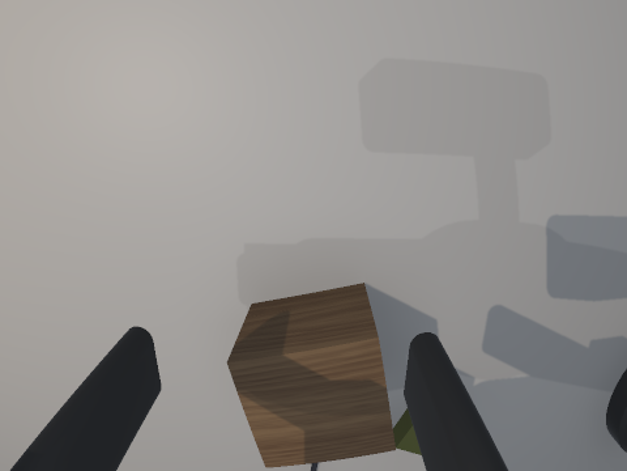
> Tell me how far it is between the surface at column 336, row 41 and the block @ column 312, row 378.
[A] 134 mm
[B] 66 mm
[A] 134 mm
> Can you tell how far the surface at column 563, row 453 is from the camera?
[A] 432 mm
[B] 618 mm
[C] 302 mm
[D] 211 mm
[D] 211 mm
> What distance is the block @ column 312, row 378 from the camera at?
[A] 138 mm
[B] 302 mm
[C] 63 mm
[A] 138 mm
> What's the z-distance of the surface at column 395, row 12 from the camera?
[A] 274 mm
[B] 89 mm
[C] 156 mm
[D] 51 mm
[C] 156 mm
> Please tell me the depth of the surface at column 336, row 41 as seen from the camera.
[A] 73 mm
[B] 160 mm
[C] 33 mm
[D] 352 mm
[B] 160 mm
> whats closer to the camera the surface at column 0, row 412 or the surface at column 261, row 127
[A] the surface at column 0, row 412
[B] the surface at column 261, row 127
[B] the surface at column 261, row 127
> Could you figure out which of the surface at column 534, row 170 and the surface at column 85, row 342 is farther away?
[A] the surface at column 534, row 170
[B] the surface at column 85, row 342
[B] the surface at column 85, row 342
